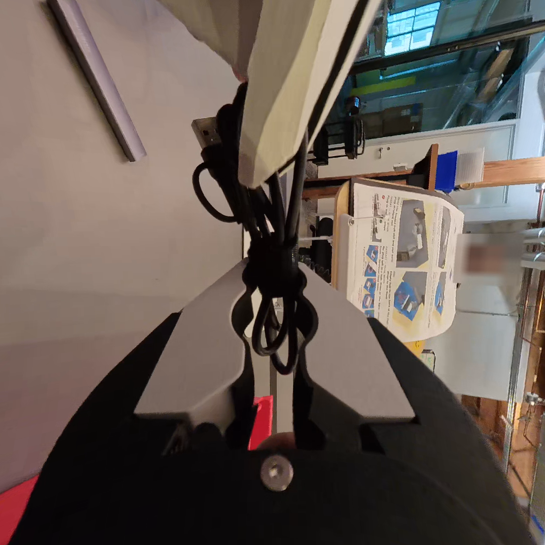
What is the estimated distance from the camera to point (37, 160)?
0.19 meters

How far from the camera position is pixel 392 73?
15.116 feet

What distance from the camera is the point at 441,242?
1.793 ft

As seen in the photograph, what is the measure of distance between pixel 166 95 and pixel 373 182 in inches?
12.99

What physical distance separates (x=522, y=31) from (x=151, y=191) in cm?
201.5

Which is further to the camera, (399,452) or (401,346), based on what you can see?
(401,346)

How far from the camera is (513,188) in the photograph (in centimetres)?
333.2

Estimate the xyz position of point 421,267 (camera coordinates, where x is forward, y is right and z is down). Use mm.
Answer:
(517, 289, -7)

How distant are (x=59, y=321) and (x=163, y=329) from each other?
165 millimetres

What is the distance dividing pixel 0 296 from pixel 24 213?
0.06 m

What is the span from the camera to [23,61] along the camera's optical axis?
7.16 inches

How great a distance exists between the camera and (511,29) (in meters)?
1.37

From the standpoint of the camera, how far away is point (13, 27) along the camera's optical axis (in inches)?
6.96

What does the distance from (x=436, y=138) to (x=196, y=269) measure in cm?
434.5

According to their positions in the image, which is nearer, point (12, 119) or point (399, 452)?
point (399, 452)

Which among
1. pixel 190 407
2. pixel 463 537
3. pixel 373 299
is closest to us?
pixel 463 537

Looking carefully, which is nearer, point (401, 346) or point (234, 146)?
point (401, 346)

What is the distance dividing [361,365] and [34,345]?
8.57 inches

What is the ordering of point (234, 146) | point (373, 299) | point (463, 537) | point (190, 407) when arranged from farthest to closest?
point (373, 299), point (234, 146), point (190, 407), point (463, 537)

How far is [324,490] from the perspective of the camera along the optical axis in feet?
0.15

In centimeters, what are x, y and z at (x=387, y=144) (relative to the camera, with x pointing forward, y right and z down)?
(385.2, 161.9, -176.1)

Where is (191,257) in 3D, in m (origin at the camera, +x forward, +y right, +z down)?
(0.338, -0.101, -0.017)

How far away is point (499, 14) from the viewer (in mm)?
3298
